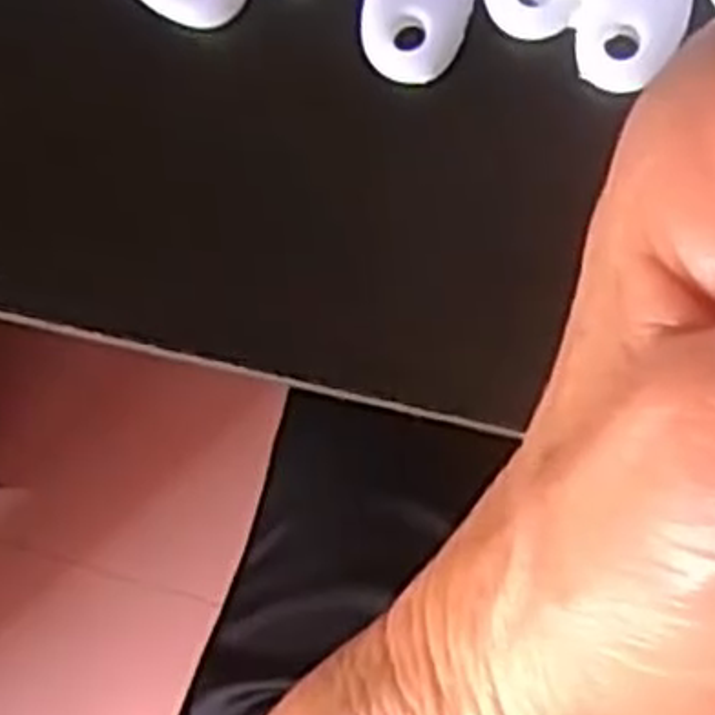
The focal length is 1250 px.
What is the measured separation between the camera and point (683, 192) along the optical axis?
117 mm

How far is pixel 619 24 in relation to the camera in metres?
0.183

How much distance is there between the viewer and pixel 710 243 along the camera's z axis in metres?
0.115

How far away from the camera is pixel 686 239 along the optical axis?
0.382ft
